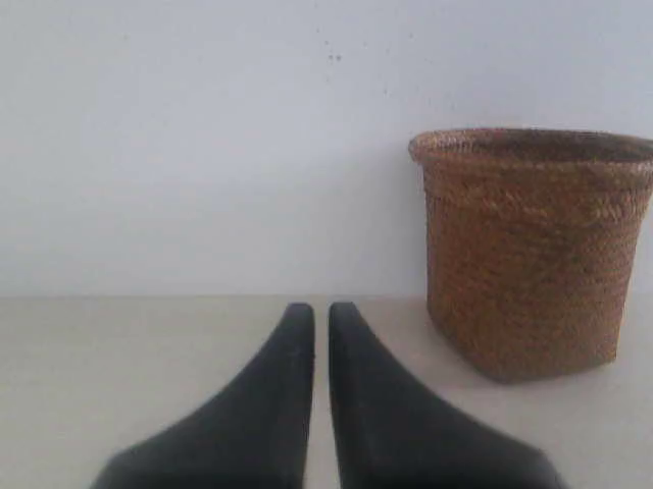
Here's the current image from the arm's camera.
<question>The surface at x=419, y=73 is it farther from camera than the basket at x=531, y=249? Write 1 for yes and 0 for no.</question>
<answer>1</answer>
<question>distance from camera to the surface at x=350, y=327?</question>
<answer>roughly 9.4cm</answer>
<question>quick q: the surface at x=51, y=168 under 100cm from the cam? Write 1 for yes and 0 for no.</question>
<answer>1</answer>
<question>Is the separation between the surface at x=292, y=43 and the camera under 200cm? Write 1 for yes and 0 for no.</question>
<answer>1</answer>
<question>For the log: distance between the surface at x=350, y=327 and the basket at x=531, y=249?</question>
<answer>roughly 41.7cm</answer>
